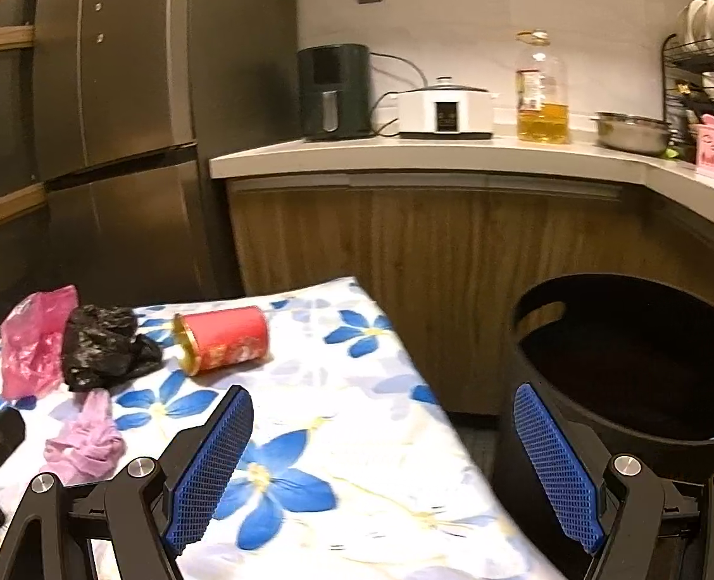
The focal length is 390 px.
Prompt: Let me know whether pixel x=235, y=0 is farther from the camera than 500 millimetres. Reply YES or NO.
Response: YES

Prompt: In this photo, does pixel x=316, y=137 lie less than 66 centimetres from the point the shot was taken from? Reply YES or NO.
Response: NO

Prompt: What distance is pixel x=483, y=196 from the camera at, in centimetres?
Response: ~74.4 centimetres

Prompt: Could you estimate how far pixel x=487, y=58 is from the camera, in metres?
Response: ~1.052 metres

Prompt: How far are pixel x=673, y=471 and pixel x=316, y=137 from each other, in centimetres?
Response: ~111.3 centimetres

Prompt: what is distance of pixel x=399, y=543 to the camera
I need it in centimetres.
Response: ~18.3 centimetres

